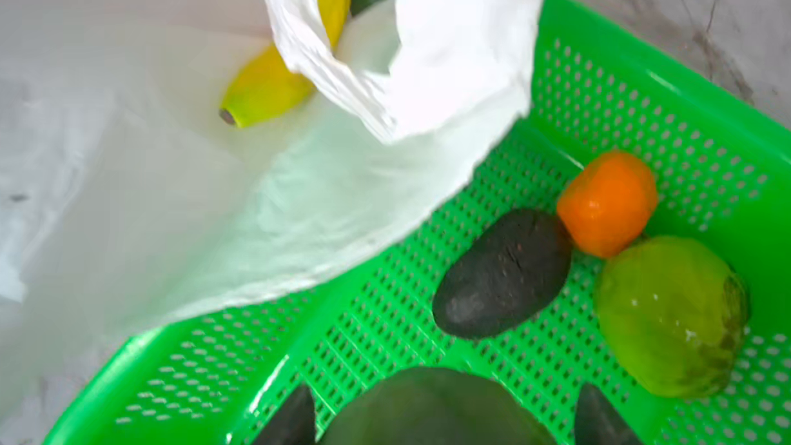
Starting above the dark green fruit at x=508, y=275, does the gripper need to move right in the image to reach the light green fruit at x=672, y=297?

yes

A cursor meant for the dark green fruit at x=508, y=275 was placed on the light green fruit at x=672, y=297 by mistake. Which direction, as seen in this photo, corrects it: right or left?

left

